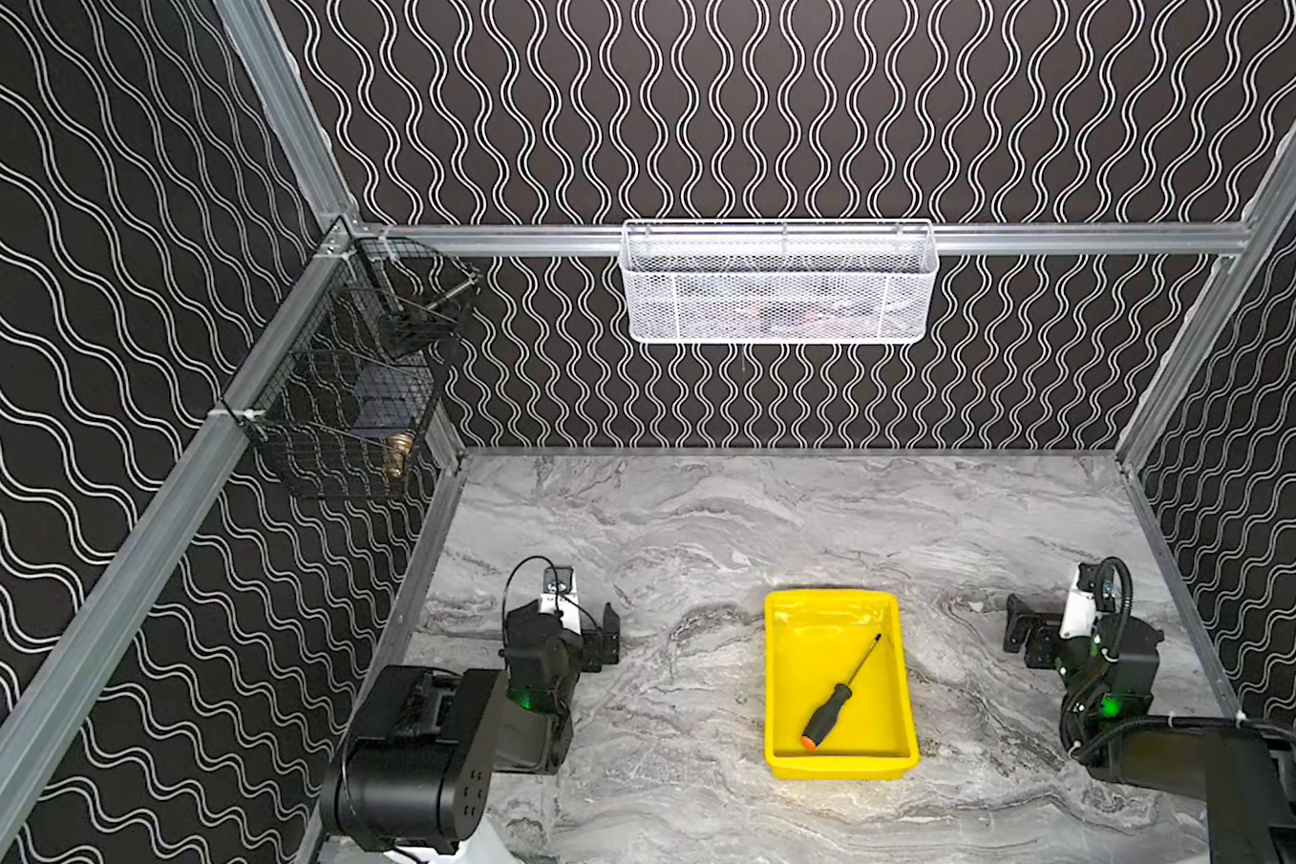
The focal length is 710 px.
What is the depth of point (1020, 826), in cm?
84.7
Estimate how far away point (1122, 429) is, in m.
1.231
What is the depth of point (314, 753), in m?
0.897
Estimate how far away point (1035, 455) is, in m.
1.230
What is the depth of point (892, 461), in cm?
122.2
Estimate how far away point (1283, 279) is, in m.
0.913
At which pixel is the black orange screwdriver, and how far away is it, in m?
(821, 723), 0.897 m
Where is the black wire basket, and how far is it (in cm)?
(347, 408), 95.3 cm
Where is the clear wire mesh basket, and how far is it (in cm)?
(729, 274), 60.9 cm
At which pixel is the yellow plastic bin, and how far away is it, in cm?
(838, 697), 93.1 cm
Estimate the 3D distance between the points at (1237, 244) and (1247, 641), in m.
0.532
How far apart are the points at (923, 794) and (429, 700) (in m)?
0.587
